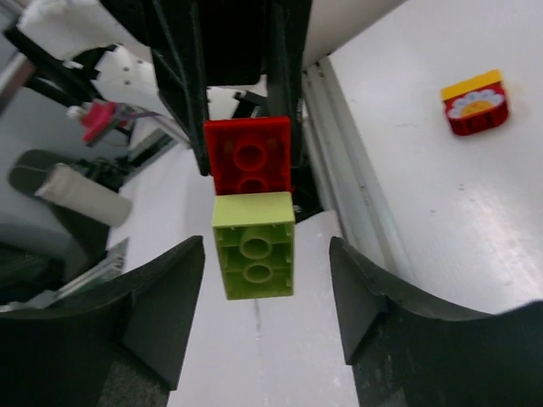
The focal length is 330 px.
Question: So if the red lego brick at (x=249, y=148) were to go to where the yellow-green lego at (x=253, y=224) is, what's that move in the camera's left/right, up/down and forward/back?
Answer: 0.002 m to the right / 0.030 m down / 0.006 m back.

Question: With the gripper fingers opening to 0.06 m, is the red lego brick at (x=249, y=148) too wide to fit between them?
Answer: No.

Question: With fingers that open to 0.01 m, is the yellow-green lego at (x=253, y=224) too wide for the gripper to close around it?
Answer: Yes.

